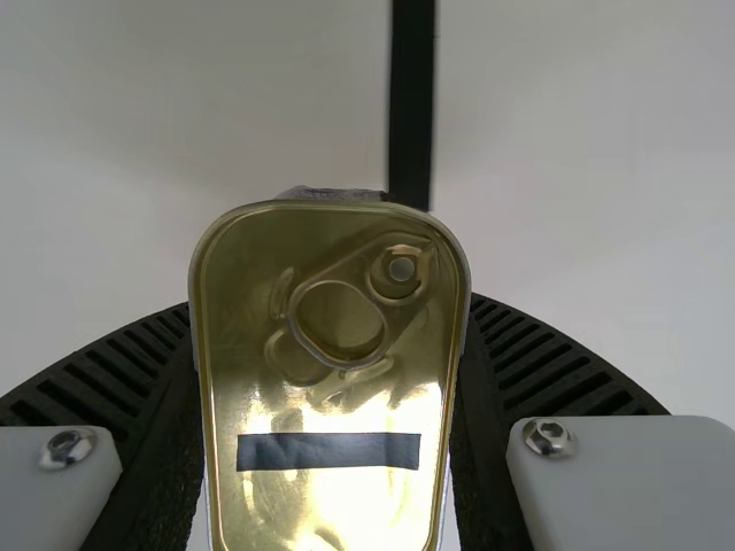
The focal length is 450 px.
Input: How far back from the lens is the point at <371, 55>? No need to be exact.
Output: The point at <371, 55> appears at a camera distance of 7 inches.
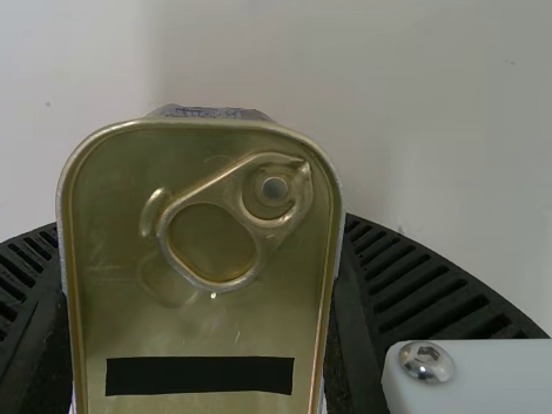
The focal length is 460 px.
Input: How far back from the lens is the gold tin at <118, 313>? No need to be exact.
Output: The gold tin at <118, 313> appears at a camera distance of 3 inches.
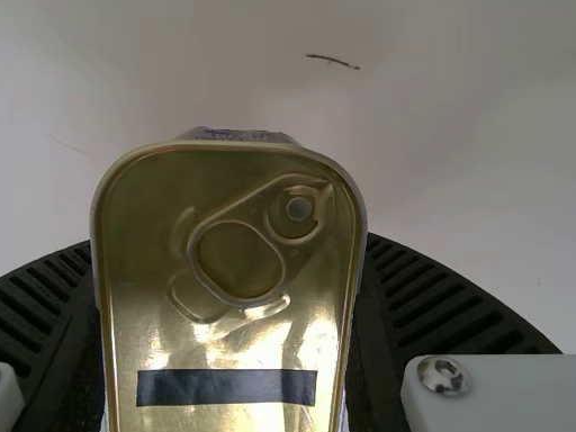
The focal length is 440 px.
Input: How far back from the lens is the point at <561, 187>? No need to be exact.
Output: The point at <561, 187> appears at a camera distance of 8 inches.
